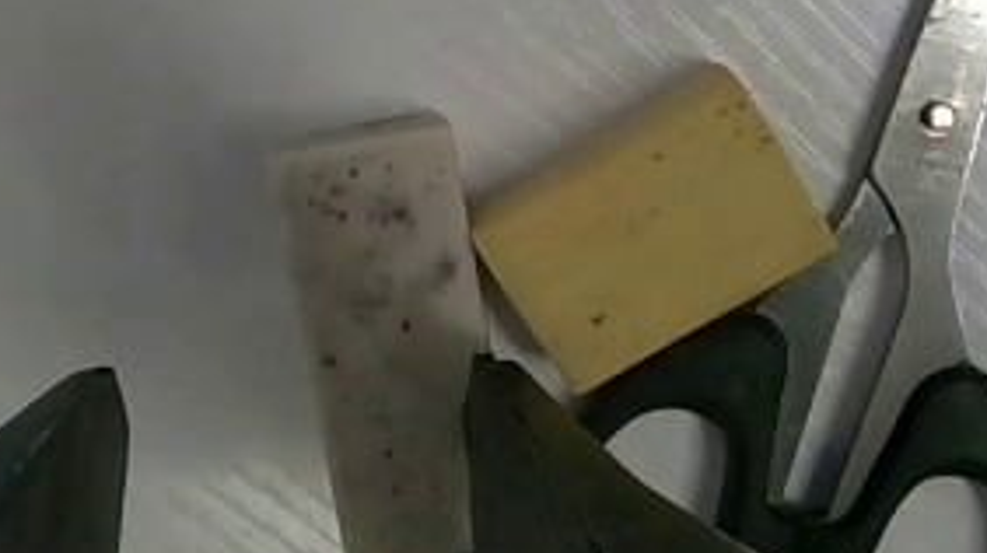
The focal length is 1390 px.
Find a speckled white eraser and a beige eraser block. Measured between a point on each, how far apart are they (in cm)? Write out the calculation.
Speckled white eraser: at (383, 355), depth ≈ 15.3 cm
Beige eraser block: at (649, 222), depth ≈ 14.5 cm
Offset across the image ≈ 3.1 cm
Depth offset = 15.3 - 14.5 = 0.8 cm
Straight-line distance = sqrt(offset across the image^2 + depth offset^2) = sqrt(3.1^2 + 0.8^2) = 3.2 cm
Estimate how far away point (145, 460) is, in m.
0.167
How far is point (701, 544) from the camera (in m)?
0.094
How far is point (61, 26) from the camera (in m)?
0.156
